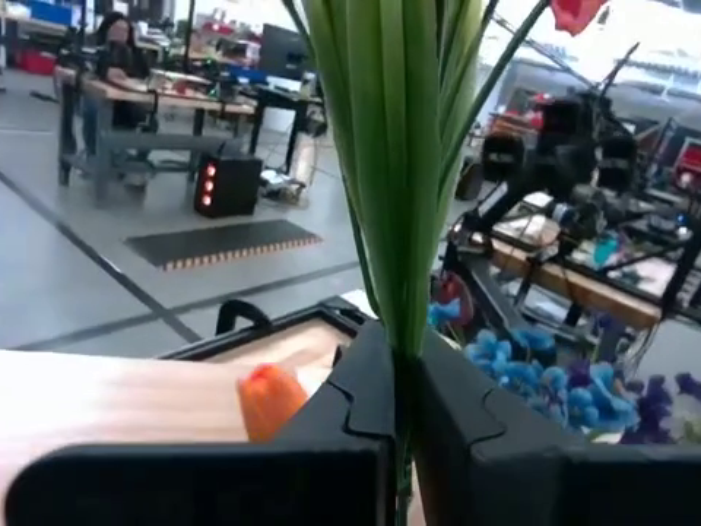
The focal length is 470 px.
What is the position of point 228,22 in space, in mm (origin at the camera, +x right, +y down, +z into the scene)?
(-1042, -2056, 4058)

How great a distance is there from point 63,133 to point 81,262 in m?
1.451

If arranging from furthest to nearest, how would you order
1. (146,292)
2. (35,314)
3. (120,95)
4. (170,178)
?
1. (170,178)
2. (120,95)
3. (146,292)
4. (35,314)

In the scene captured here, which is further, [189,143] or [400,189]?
[189,143]

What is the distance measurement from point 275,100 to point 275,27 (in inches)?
22.79

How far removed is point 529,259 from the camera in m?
1.702

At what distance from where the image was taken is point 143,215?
132.68 inches

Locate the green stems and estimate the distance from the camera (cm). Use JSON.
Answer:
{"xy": [392, 161], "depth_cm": 8.8}

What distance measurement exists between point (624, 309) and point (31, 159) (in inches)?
165.91

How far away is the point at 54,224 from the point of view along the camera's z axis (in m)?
2.895

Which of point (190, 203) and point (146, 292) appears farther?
point (190, 203)

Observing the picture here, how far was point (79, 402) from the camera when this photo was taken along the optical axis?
15.45 inches

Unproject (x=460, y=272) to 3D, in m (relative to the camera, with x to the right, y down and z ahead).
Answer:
(0.209, 0.018, 0.894)

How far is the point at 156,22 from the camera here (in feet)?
12.789

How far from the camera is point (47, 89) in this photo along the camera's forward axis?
4.958 m

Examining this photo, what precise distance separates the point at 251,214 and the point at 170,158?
75.6 cm

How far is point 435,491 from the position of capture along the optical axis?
7.5 cm

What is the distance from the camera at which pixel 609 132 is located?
599 mm
